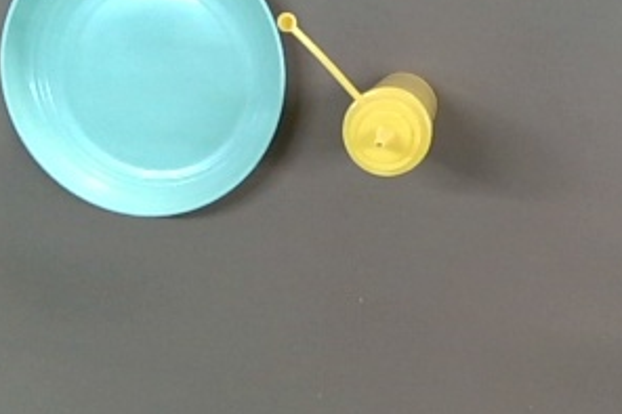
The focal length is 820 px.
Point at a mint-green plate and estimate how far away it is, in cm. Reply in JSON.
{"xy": [143, 66], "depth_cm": 56.8}
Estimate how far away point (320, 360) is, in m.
0.606
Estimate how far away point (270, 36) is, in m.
0.545
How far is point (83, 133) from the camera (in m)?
0.578
